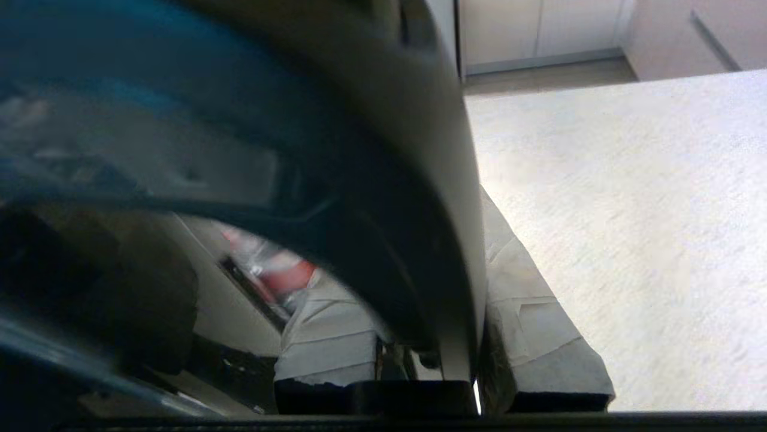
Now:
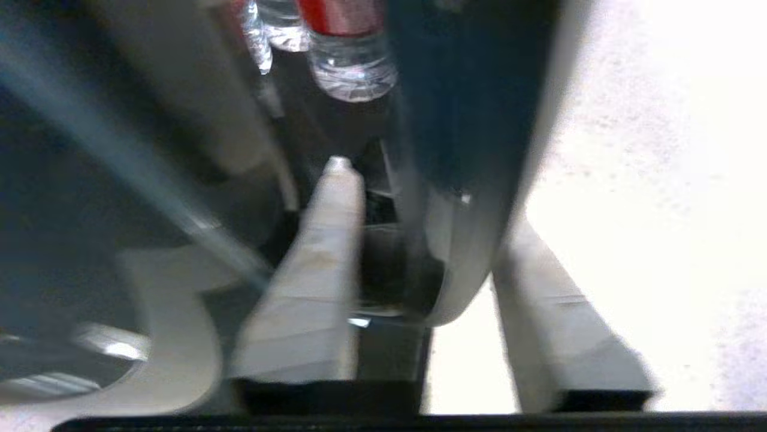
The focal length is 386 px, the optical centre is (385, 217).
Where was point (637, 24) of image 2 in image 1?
[514, 219]
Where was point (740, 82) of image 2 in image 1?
[590, 257]
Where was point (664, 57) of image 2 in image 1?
[534, 244]
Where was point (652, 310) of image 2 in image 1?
out of view
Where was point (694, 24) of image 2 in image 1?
[555, 212]
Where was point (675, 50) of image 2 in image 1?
[542, 237]
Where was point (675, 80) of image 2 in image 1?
[544, 263]
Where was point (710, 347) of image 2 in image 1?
out of view
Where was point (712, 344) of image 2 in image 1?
out of view
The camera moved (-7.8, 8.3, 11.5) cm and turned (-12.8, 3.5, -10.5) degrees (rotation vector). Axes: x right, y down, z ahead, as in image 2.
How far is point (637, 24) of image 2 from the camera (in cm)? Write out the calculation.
In image 1: (514, 219)
Lens distortion: small
Without the rotation = (514, 219) rotated by (12.8, -3.5, 10.5) degrees = (496, 154)
Shift in x = 496 − 637 = -141 px
Pixels from centre = 496 − 385 = 111 px
Depth = (focal length × move right − pixels from centre × move ahead) ÷ shift = (386 × (-7.8) − 111 × 11.5) ÷ (-141) = (-3010.8 − 1276.5) ÷ (-141) = -4287.3 ÷ (-141) = 30.4 cm
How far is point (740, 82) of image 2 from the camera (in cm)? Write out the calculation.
In image 1: (590, 257)
Lens distortion: small
Without the rotation = (590, 257) rotated by (12.8, -3.5, 10.5) degrees = (557, 204)
Shift in x = 557 − 740 = -183 px
Pixels from centre = 557 − 385 = 172 px
Depth = (focal length × move right − pixels from centre × move ahead) ÷ shift = (386 × (-7.8) − 172 × 11.5) ÷ (-183) = (-3010.8 − 1978) ÷ (-183) = -4988.8 ÷ (-183) = 27.3 cm
